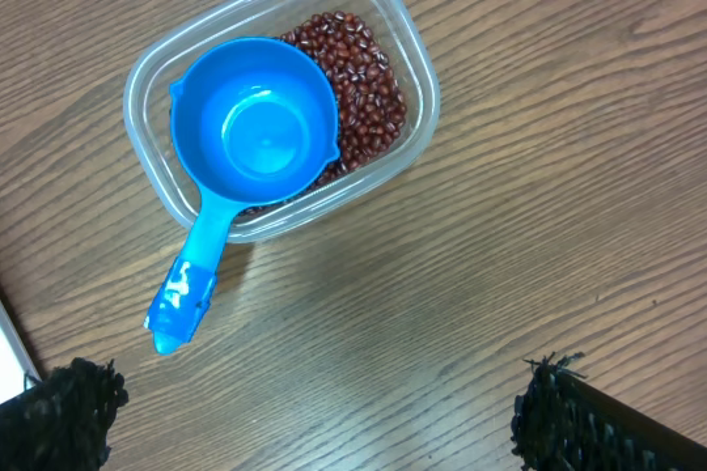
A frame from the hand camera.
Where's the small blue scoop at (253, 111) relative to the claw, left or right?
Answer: left
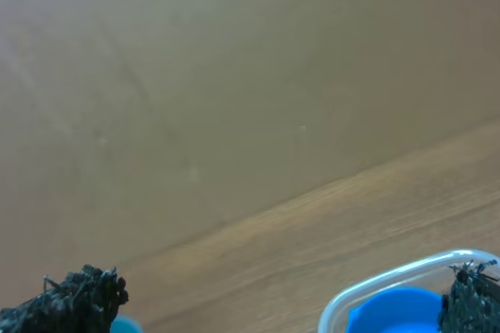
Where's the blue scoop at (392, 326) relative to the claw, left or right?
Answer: right
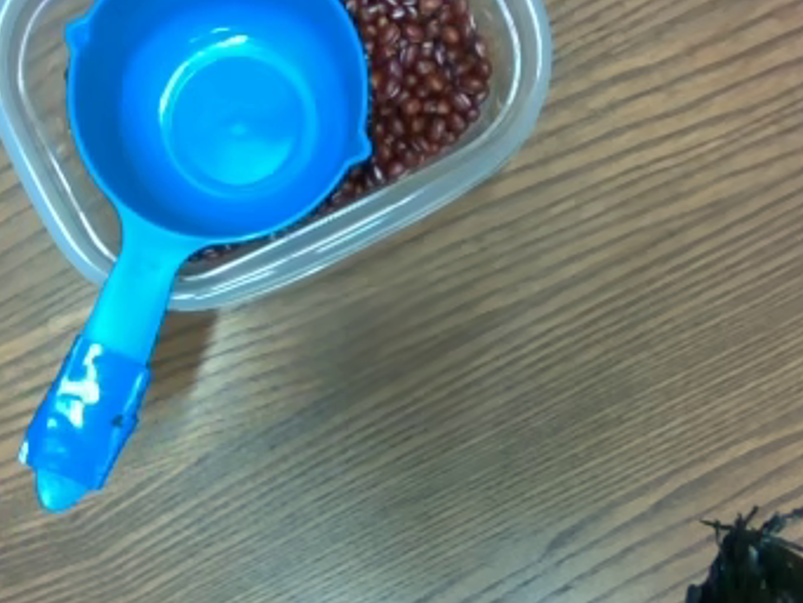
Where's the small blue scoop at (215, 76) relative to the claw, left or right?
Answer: left
